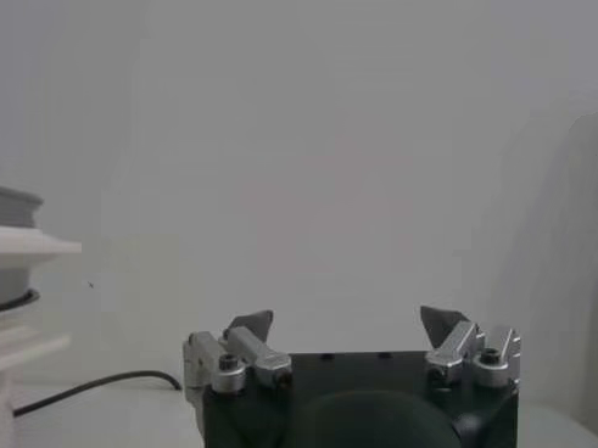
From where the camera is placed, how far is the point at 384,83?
22.26 inches

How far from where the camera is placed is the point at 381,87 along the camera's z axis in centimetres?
56.5

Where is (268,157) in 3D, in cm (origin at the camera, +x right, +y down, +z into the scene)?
(-4.0, -9.1, 56.3)

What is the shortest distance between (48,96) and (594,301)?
0.821 m

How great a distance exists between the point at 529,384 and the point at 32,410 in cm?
63.4

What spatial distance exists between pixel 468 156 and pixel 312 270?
27.8cm

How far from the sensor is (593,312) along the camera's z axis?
21.85 inches

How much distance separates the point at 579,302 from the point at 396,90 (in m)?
0.412

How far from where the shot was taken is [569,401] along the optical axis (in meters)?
0.550

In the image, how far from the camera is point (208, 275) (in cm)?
55.8

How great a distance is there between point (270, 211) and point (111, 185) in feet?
0.700

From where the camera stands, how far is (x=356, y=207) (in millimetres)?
560

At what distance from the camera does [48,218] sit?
0.564 m

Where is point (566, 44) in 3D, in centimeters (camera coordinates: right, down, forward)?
(40.3, -27.1, 57.0)

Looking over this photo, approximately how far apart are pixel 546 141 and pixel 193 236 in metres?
0.526

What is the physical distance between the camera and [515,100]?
1.858 feet

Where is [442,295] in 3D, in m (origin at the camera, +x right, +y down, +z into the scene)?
(0.205, 0.102, 0.557)

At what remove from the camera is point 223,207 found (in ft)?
1.841
